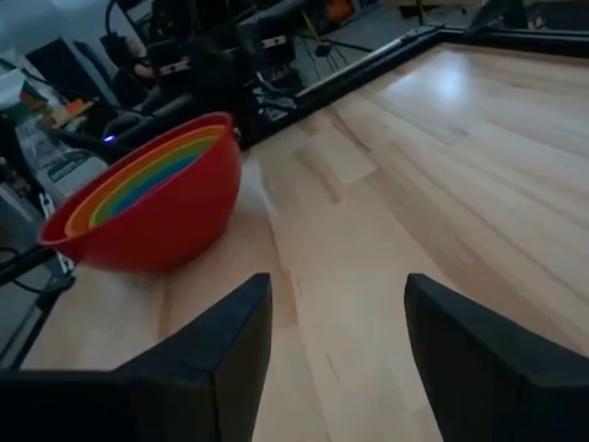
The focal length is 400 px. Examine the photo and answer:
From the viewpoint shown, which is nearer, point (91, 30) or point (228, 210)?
point (228, 210)

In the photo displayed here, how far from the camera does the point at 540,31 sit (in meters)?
0.50

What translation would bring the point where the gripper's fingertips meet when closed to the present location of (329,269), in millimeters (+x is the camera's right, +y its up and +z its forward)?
(18, -23, 235)

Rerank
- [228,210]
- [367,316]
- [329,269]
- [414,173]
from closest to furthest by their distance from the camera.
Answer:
[367,316], [329,269], [414,173], [228,210]

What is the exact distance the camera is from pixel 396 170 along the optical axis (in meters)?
0.43

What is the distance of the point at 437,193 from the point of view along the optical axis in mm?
358

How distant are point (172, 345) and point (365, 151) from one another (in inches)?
17.98

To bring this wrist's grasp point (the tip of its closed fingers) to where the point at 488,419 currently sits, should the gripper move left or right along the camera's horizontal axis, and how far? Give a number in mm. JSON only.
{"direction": "right", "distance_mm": 21}

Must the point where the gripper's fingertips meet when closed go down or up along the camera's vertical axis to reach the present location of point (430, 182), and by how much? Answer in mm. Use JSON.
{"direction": "up", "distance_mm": 56}

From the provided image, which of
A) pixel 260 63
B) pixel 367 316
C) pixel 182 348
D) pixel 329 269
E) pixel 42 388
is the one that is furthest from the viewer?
pixel 260 63

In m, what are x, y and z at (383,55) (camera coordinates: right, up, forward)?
(0.169, 0.313, 0.753)

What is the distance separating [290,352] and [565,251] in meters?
0.20

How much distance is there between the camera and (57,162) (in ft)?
1.98

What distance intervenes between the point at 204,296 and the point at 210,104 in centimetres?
41.1

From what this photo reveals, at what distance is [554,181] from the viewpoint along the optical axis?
30.2cm

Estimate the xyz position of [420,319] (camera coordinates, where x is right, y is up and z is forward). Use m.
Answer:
(0.030, -0.023, 0.094)

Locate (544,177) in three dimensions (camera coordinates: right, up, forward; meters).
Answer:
(0.198, 0.035, 0.311)

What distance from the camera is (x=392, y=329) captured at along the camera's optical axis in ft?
0.86

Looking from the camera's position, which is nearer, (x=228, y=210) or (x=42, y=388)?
(x=42, y=388)

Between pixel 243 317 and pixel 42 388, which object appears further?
pixel 243 317

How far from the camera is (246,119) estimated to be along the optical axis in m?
0.71

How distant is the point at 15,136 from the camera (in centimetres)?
61.5

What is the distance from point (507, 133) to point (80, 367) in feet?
1.59

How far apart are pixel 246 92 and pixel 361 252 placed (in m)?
0.45

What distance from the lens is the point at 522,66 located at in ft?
1.58

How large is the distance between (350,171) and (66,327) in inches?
15.67

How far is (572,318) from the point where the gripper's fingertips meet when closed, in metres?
0.18
